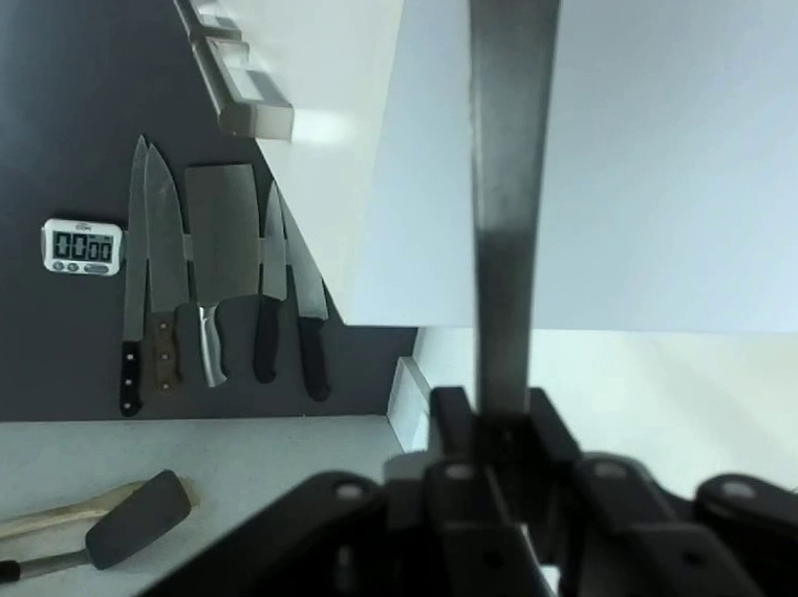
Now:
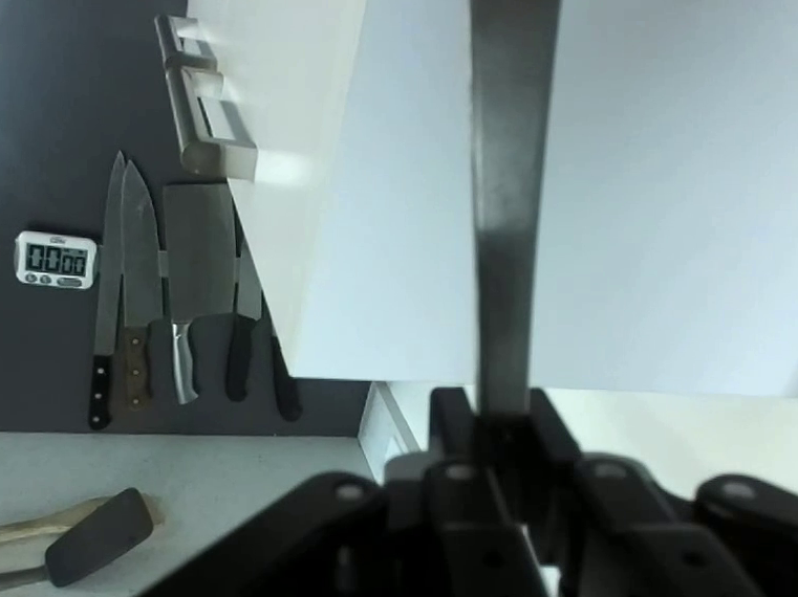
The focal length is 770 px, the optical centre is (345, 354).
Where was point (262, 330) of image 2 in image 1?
[288, 310]
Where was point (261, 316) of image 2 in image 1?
[287, 296]
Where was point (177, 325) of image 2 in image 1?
[204, 308]
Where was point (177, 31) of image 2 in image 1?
[197, 8]
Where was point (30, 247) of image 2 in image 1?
[57, 235]
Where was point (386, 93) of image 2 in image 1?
[437, 30]
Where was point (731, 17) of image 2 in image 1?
out of view
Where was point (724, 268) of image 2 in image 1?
[778, 203]
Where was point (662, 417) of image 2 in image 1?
[703, 373]
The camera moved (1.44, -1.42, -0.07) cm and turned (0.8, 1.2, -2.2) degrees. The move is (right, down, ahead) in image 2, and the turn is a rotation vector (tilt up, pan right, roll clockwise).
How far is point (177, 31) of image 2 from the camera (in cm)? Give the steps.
In image 1: (197, 8)
Lens distortion: small
With the camera's turn undone = (197, 8) rotated by (-0.8, -1.2, 2.2) degrees = (194, 14)
Parallax in x = 194 − 177 = 17 px
Pixels from centre = 194 − 345 = -151 px
Depth = (focal length × move right − pixels from centre × move ahead) ÷ parallax = (770 × 1.44 − (-151) × (-0.07)) ÷ 17 = (1108.8 − 10.57) ÷ 17 = 1098.23 ÷ 17 = 64.6 cm
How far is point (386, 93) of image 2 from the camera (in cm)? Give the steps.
In image 1: (437, 30)
Lens distortion: small
With the camera's turn undone = (437, 30) rotated by (-0.8, -1.2, 2.2) degrees = (432, 47)
Parallax in x = 432 − 386 = 46 px
Pixels from centre = 432 − 345 = 87 px
Depth = (focal length × move right − pixels from centre × move ahead) ÷ parallax = (770 × 1.44 − 87 × (-0.07)) ÷ 46 = (1108.8 − (-6.09)) ÷ 46 = 1114.89 ÷ 46 = 24.2 cm
